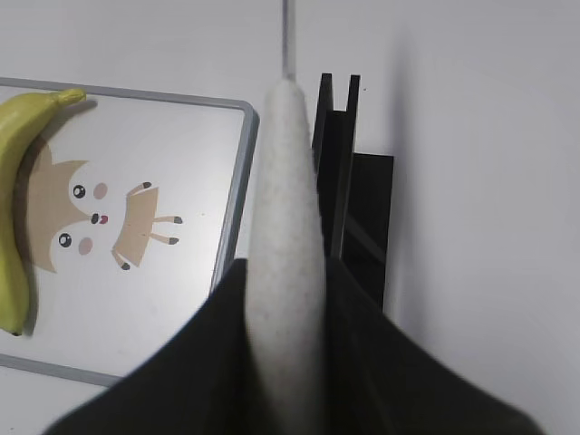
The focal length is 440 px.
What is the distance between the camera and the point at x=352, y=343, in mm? Around 78 millimeters.
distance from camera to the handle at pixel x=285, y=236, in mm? Around 94 millimeters.
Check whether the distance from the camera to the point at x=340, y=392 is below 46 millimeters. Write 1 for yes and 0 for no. 0
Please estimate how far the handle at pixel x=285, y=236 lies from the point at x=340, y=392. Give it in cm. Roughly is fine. Around 3 centimeters.
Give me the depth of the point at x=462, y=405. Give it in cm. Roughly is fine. Around 6 centimeters.
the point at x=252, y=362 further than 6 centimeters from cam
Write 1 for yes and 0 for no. 1
